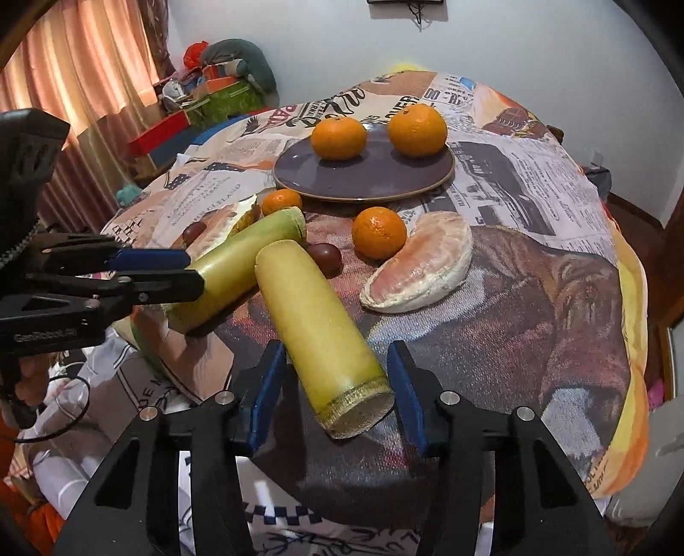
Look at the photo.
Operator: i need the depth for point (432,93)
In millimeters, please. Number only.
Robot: 471
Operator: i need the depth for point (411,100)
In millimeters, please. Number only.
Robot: 462
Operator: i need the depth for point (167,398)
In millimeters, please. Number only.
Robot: 147
